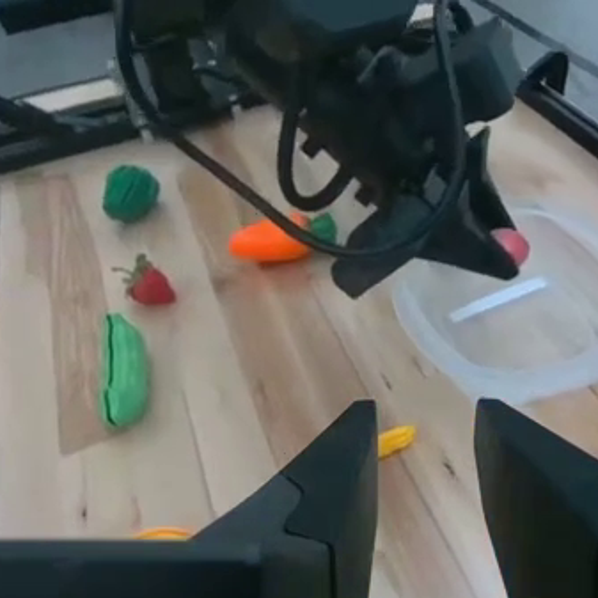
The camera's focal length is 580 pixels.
**If a perception system reported the orange carrot at [261, 242]'s side relative to the gripper in the camera view with left and right swapped by a bug, which side would it report, right or left?
1: left
2: right**
2

**If the arm must grab whichever item is horizontally nearer the right edge of the image, which does it take, the orange carrot at [261, 242] or the red strawberry at [148, 284]?
1: the orange carrot
2: the red strawberry**
1

